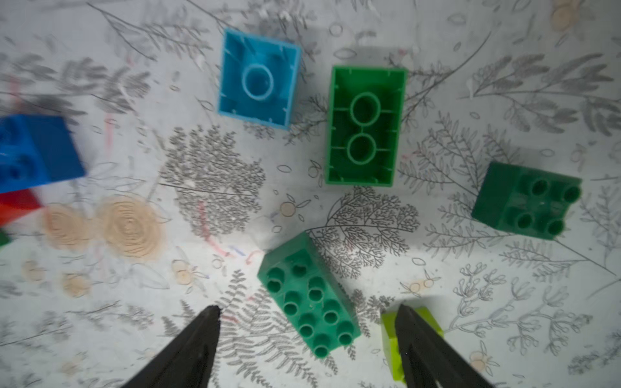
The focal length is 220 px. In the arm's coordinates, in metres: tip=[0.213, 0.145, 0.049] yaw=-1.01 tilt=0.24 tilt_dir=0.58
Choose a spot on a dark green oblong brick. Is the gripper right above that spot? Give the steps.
Dark green oblong brick: pixel (308, 296)
Spot straight below the gripper: (308, 282)
Error right in the picture: about -0.001 m
Error up in the picture: about -0.007 m
Picture right, in the arm's axes = (cos(yaw), sin(yaw)) = (cos(-1.01), sin(-1.01)) = (0.532, -0.847)
Picture up, in the arm's axes = (-sin(yaw), cos(yaw)) = (0.847, 0.532)
Move = error right * picture right + error up * picture up = -0.001 * (0.532, -0.847) + (-0.007) * (0.847, 0.532) = (-0.006, -0.003) m
New position = tip + move = (0.213, 0.145) + (-0.006, -0.003) = (0.207, 0.142) m
Length of the move = sqrt((-0.006)^2 + (-0.003)^2) = 0.007 m
Lined up (within 0.02 m)? 0.007 < 0.02, so yes
